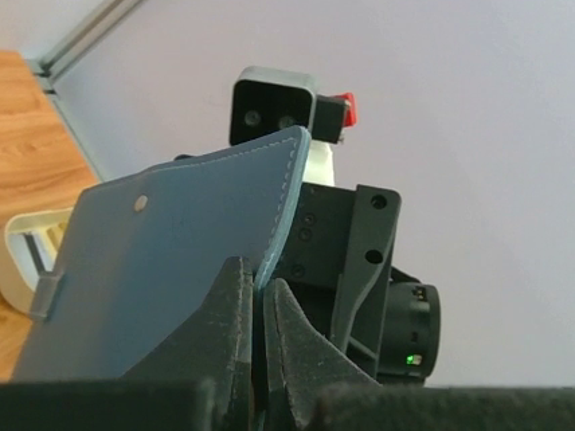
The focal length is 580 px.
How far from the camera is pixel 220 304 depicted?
0.380 ft

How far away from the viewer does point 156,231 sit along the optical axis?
0.18m

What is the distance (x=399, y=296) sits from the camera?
341 millimetres

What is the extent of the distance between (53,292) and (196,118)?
0.66 metres

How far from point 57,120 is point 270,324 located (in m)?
0.79

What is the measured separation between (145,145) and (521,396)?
34.73 inches

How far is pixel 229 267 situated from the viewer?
0.455 feet

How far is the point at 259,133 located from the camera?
0.994 ft

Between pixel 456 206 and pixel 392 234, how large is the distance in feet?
1.74

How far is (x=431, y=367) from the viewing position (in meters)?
0.34

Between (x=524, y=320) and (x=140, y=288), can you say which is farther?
(x=524, y=320)

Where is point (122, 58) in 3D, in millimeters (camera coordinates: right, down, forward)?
(-247, -236, 858)

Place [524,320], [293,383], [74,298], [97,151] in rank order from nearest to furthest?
[293,383] < [74,298] < [524,320] < [97,151]

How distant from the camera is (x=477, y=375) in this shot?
0.80m

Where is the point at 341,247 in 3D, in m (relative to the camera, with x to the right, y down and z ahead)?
(0.025, 0.015, 0.270)

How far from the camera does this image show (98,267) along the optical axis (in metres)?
0.19

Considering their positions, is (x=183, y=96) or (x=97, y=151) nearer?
(x=183, y=96)

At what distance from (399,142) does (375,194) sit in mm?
512

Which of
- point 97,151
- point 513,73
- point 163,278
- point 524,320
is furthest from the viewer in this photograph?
point 97,151

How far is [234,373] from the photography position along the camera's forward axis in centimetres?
8.2

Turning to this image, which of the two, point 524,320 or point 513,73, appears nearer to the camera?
point 513,73

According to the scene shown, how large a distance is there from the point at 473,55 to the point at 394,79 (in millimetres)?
100

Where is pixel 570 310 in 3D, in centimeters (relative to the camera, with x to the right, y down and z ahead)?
(35.6, 12.1, 74.4)
